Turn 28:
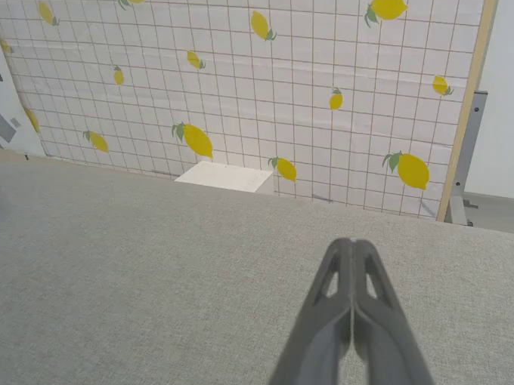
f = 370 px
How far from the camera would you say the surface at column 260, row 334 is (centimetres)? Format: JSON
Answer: {"estimate_cm": 28.0}
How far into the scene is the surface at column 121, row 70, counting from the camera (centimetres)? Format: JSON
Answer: {"estimate_cm": 108.3}
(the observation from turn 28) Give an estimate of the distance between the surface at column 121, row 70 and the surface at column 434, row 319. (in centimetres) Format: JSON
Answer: {"estimate_cm": 103.3}
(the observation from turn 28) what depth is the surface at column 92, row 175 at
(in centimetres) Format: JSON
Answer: {"estimate_cm": 57.0}
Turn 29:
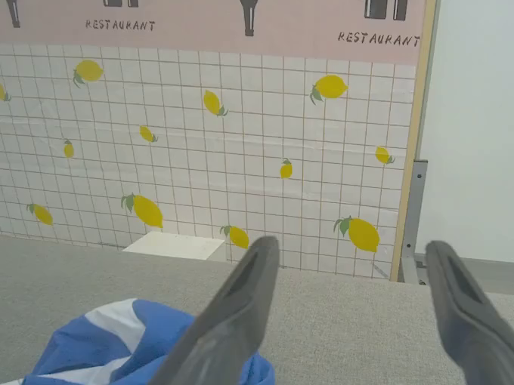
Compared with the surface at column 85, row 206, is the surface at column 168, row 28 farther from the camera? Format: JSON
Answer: {"estimate": false}
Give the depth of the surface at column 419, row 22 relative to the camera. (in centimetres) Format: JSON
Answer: {"estimate_cm": 73.5}
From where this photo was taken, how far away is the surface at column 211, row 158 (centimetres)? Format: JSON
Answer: {"estimate_cm": 98.2}
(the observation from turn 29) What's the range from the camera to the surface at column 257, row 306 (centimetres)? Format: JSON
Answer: {"estimate_cm": 8.6}
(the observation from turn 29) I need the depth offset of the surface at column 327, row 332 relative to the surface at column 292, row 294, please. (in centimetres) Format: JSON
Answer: {"estimate_cm": -7.1}
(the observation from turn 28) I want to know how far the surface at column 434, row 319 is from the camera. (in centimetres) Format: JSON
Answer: {"estimate_cm": 27.2}
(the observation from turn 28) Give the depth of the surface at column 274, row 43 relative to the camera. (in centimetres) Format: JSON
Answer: {"estimate_cm": 87.1}
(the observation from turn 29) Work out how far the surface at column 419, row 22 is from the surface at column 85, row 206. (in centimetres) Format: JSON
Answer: {"estimate_cm": 98.8}
